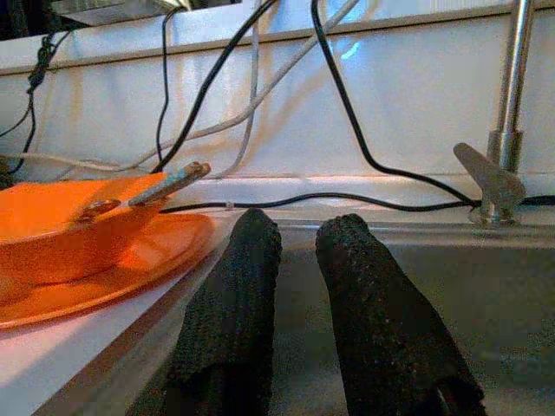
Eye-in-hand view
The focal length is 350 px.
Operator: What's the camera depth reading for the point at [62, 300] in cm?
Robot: 24.1
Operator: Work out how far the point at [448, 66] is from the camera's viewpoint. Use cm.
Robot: 35.2
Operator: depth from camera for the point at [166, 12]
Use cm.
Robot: 40.1
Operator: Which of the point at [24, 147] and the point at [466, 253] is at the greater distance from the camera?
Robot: point at [24, 147]
